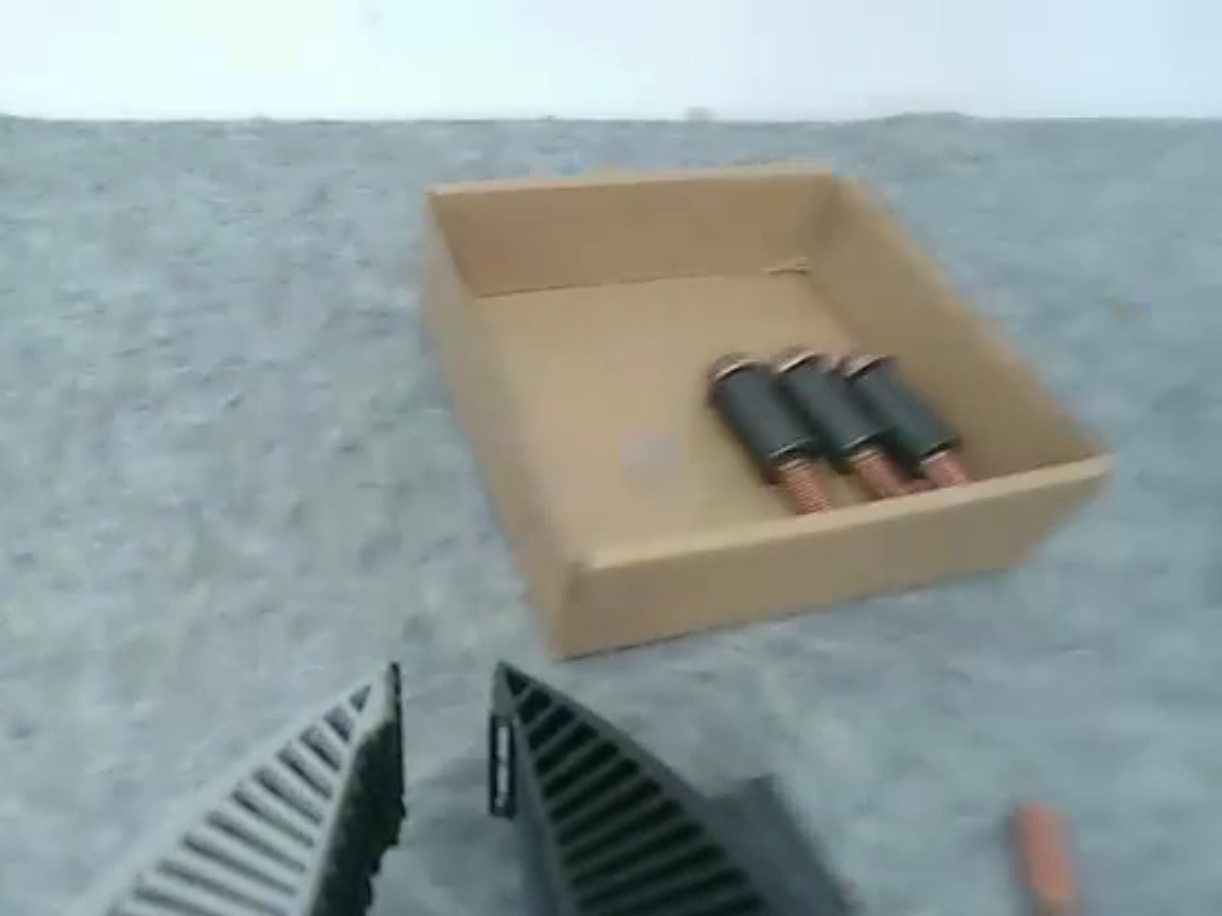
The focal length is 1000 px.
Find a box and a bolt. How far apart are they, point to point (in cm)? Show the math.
Box: at (615, 424), depth ≈ 27.2 cm
Bolt: at (1050, 888), depth ≈ 19.7 cm
Difference across the image ≈ 12.6 cm
Depth difference = 27.2 − 19.7 = 7.5 cm
Straight-line distance = √(difference across the image² + depth difference²) = √(12.6² + 7.5²) = 14.7 cm
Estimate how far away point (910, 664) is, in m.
0.23
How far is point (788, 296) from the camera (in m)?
0.31
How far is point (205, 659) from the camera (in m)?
0.22
